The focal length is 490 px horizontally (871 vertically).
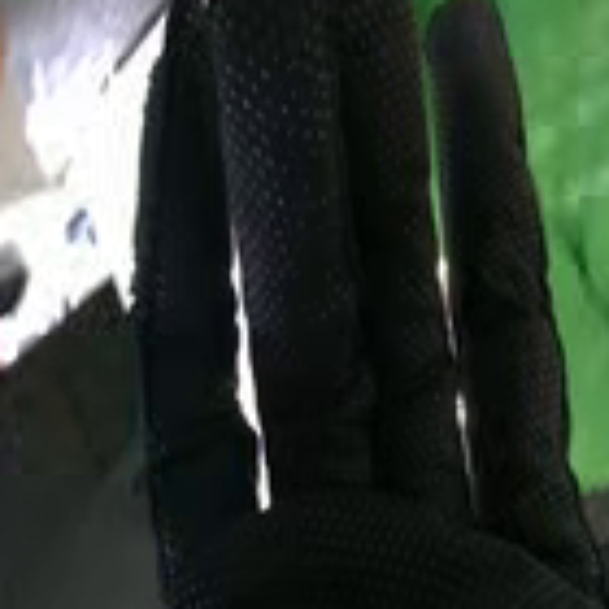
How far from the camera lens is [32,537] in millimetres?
711

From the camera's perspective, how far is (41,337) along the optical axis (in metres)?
0.758

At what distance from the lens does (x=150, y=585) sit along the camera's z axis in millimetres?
777

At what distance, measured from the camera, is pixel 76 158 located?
327.1 cm

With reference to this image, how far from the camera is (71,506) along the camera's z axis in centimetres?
73.9

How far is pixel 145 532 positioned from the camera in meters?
0.786

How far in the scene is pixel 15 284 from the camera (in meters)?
0.840

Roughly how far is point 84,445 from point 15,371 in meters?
0.105

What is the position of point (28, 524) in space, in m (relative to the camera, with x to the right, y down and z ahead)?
(-0.359, 0.161, 0.710)

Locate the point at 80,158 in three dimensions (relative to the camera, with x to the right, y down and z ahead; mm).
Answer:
(-1377, -517, 3256)

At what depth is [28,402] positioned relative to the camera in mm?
734

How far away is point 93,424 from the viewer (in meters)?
0.772

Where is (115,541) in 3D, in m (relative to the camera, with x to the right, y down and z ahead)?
(-0.268, 0.191, 0.761)
